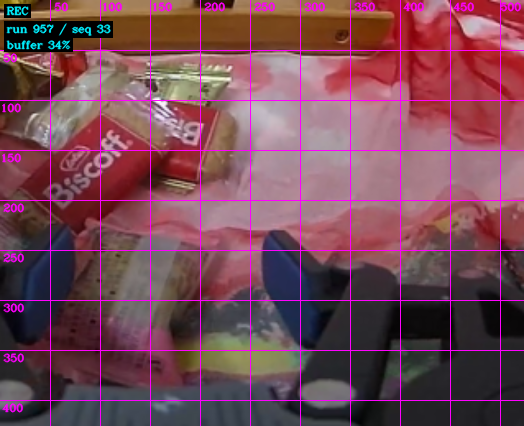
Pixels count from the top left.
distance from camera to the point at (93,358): 130 millimeters.
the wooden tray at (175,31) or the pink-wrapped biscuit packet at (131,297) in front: The pink-wrapped biscuit packet.
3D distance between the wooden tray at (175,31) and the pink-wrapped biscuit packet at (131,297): 191 millimeters.
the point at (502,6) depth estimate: 468 millimeters.
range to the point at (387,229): 201 millimeters.
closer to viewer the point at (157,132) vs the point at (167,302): The point at (167,302).
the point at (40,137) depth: 220 millimeters.
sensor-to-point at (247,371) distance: 151 millimeters.
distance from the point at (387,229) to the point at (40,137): 146 millimeters.
